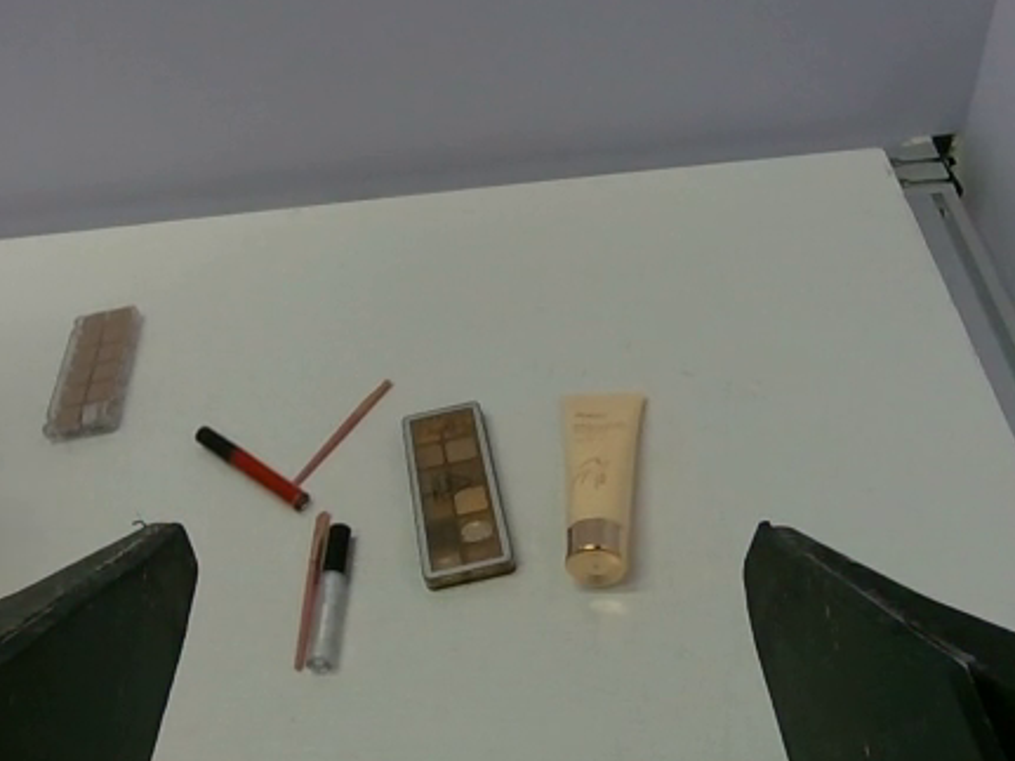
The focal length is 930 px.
Any idea how far the black cap at pixel [337, 550] is from the beige tube at pixel [599, 420]? Answer: 174 mm
Determine the physical width of the beige tube at pixel [599, 420]. Answer: 35 mm
Could you estimate how far the black cap at pixel [337, 550] is from the camera? Answer: 537 mm
